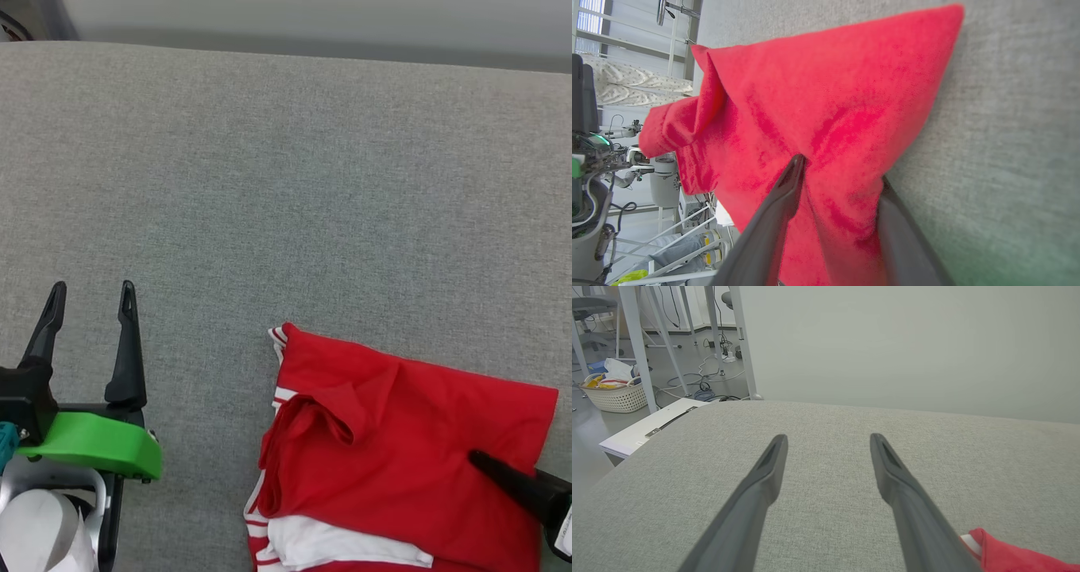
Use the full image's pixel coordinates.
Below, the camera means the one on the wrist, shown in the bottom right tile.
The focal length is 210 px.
* **which farther the pale wall panel at column 910, row 343 or the basket at column 615, row 395:** The basket.
* **the point at column 1011, row 354 distance from viewpoint:** 527mm.
* **sensor-to-point at column 1012, row 312 distance:** 471mm.
* **est. distance the point at column 657, row 339 to the point at column 1011, row 354:** 3138mm.
* **the point at column 695, row 292 camera depth:** 2311mm.
* **farther target (the point at column 892, row 533, the point at column 942, row 370):** The point at column 942, row 370.
* **sensor-to-point at column 657, row 339 distance:** 2300mm.
